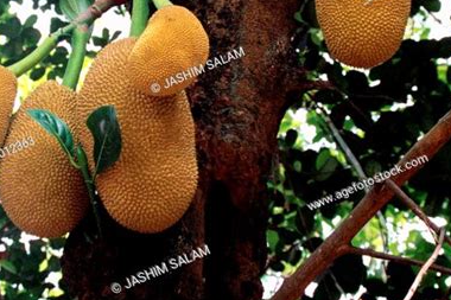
camera depth of the hanging jackfruit near (144, 145): 228 centimetres
the surface at (279, 90) observed depth: 262 centimetres
camera range to the surface at (129, 155): 228 centimetres
the surface at (101, 273) depth: 231 centimetres
the hanging jackfruit near (144, 145) / the surface at (101, 292) distance: 29 centimetres
the surface at (101, 292) depth from viewpoint: 229 centimetres
